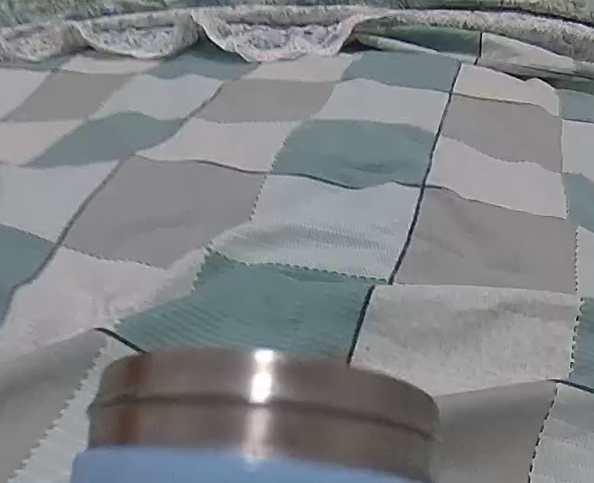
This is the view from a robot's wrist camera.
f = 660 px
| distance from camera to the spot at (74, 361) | 26.1 centimeters |
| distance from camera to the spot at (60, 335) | 28.7 centimeters |
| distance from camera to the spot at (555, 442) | 23.3 centimeters |
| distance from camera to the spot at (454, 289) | 29.6 centimeters |
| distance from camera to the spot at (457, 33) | 65.9 centimeters |
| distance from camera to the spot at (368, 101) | 53.8 centimeters |
